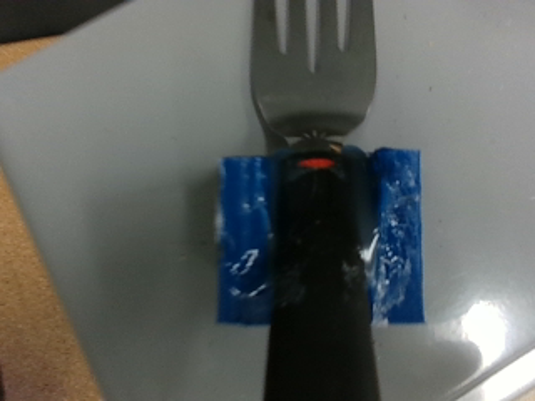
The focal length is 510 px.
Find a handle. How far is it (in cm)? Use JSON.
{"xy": [320, 356], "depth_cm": 10.2}
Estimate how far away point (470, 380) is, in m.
0.15
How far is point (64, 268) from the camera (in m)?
0.17
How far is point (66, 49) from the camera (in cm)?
18.9
